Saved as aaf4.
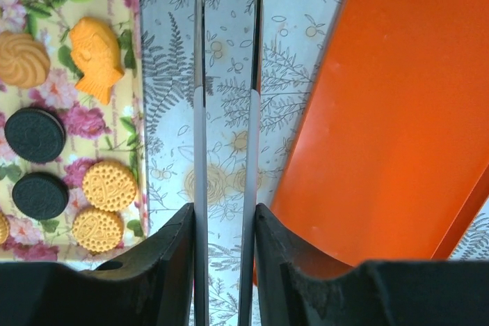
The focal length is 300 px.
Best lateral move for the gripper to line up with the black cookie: left.
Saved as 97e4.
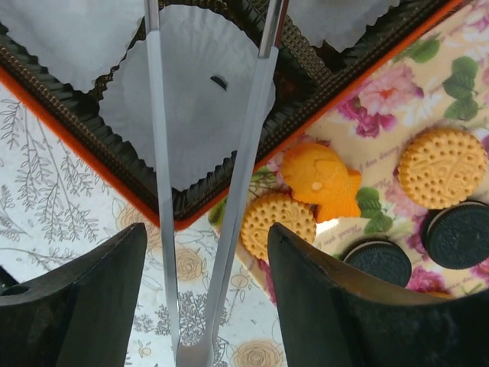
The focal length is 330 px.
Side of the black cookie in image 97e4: right.
